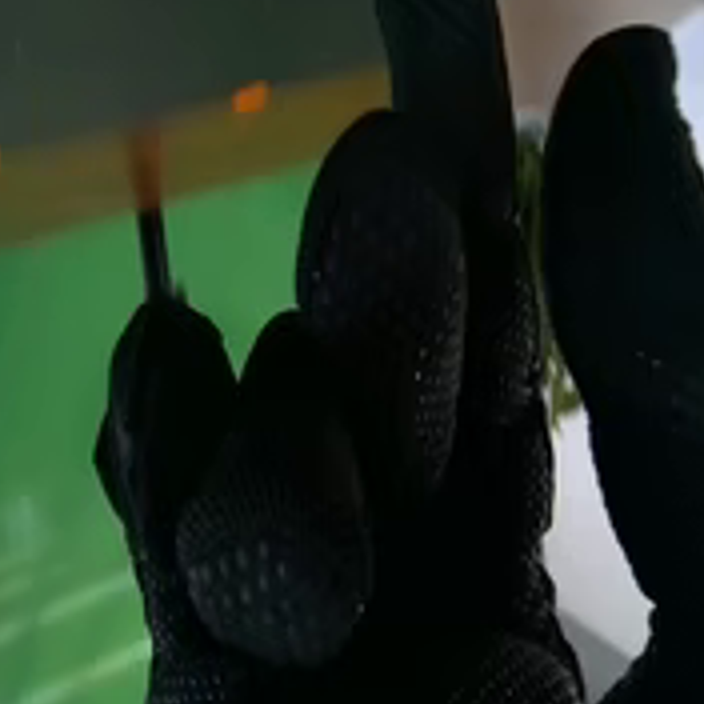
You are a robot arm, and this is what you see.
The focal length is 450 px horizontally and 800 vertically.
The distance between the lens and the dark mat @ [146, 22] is 20.1 cm.
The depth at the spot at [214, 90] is 26.3 cm.
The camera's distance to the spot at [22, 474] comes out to 113.1 cm.
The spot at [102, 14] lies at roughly 18.8 cm from the camera.
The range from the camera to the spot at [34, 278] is 114.7 cm.
